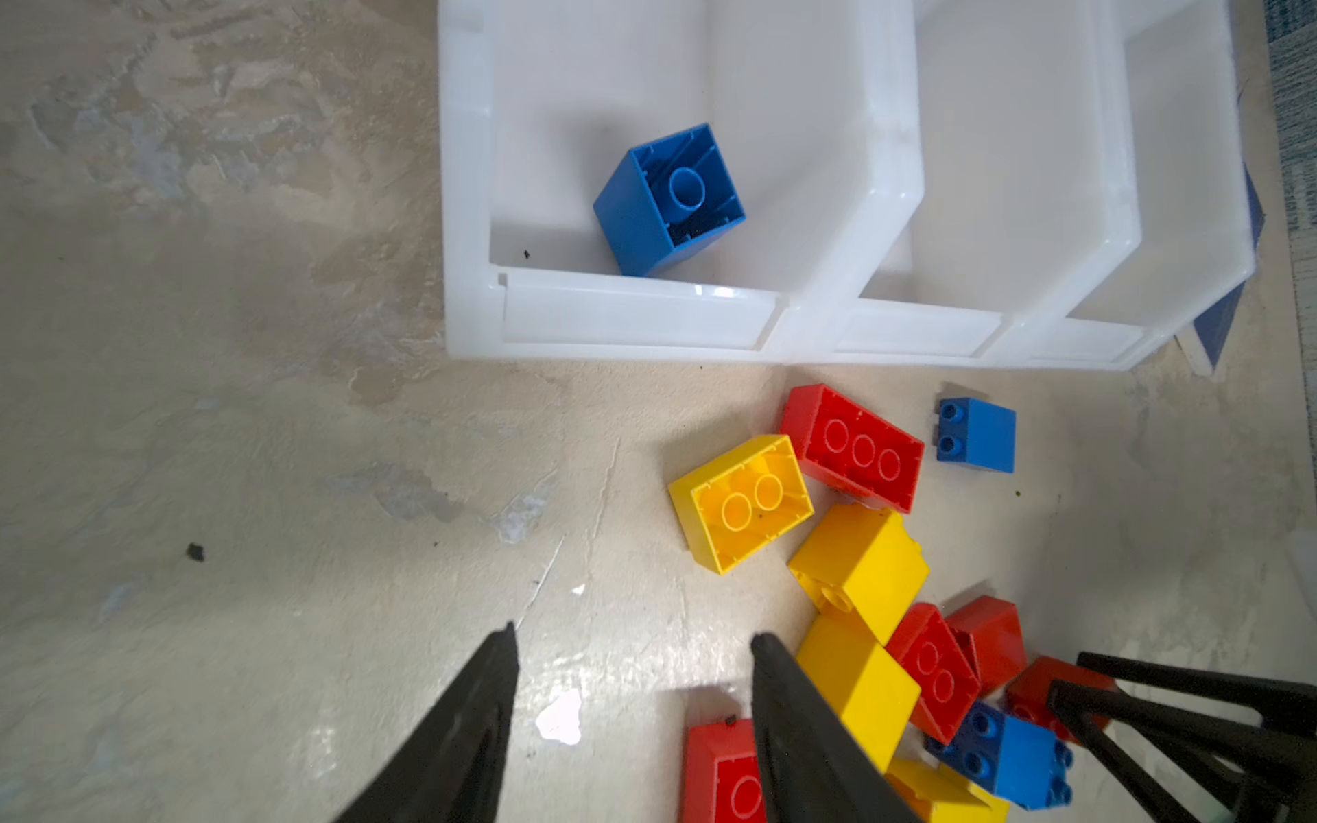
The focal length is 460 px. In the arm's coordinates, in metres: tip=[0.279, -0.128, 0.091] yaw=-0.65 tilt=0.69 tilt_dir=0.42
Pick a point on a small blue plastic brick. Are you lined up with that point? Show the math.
Small blue plastic brick: at (669, 204)
Spot straight below the gripper: (551, 576)
Offset right in the picture ≈ 0.026 m
Offset up in the picture ≈ 0.114 m
Picture right, in the arm's axes = (cos(yaw), sin(yaw)) = (cos(-0.65), sin(-0.65)) = (0.796, -0.605)
Picture up, in the arm's axes = (-sin(yaw), cos(yaw)) = (0.605, 0.796)
Move = offset right * picture right + offset up * picture up = 0.026 * (0.796, -0.605) + 0.114 * (0.605, 0.796) = (0.090, 0.075) m
Target = tip + move = (0.279, -0.128) + (0.090, 0.075) = (0.369, -0.053) m
Distance to move = sqrt(0.090^2 + 0.075^2) = 0.117 m
Lined up (within 0.02 m)? 0.117 >= 0.02, so no
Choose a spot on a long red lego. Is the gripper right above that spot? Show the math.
Long red lego: at (852, 450)
Spot straight below the gripper: (551, 576)
Offset right in the picture ≈ 0.123 m
Offset up in the picture ≈ 0.042 m
Picture right, in the arm's axes = (cos(yaw), sin(yaw)) = (cos(-0.65), sin(-0.65)) = (0.796, -0.605)
Picture up, in the arm's axes = (-sin(yaw), cos(yaw)) = (0.605, 0.796)
Move = offset right * picture right + offset up * picture up = 0.123 * (0.796, -0.605) + 0.042 * (0.605, 0.796) = (0.123, -0.041) m
Target = tip + move = (0.279, -0.128) + (0.123, -0.041) = (0.402, -0.169) m
Distance to move = sqrt(0.123^2 + (-0.041)^2) = 0.130 m
Lined up (within 0.02 m)? 0.130 >= 0.02, so no
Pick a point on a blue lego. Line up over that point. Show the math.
Blue lego: at (976, 426)
Spot straight below the gripper: (551, 576)
Offset right in the picture ≈ 0.213 m
Offset up in the picture ≈ 0.053 m
Picture right, in the arm's axes = (cos(yaw), sin(yaw)) = (cos(-0.65), sin(-0.65)) = (0.796, -0.605)
Picture up, in the arm's axes = (-sin(yaw), cos(yaw)) = (0.605, 0.796)
Move = offset right * picture right + offset up * picture up = 0.213 * (0.796, -0.605) + 0.053 * (0.605, 0.796) = (0.202, -0.087) m
Target = tip + move = (0.279, -0.128) + (0.202, -0.087) = (0.481, -0.215) m
Distance to move = sqrt(0.202^2 + (-0.087)^2) = 0.220 m
Already lined up (within 0.02 m)? 0.220 >= 0.02, so no
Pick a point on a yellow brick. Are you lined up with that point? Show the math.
Yellow brick: at (861, 570)
Spot straight below the gripper: (551, 576)
Offset right in the picture ≈ 0.116 m
Offset up in the picture ≈ -0.002 m
Picture right, in the arm's axes = (cos(yaw), sin(yaw)) = (cos(-0.65), sin(-0.65)) = (0.796, -0.605)
Picture up, in the arm's axes = (-sin(yaw), cos(yaw)) = (0.605, 0.796)
Move = offset right * picture right + offset up * picture up = 0.116 * (0.796, -0.605) + (-0.002) * (0.605, 0.796) = (0.091, -0.072) m
Target = tip + move = (0.279, -0.128) + (0.091, -0.072) = (0.370, -0.200) m
Distance to move = sqrt(0.091^2 + (-0.072)^2) = 0.116 m
Lined up (within 0.02 m)? 0.116 >= 0.02, so no
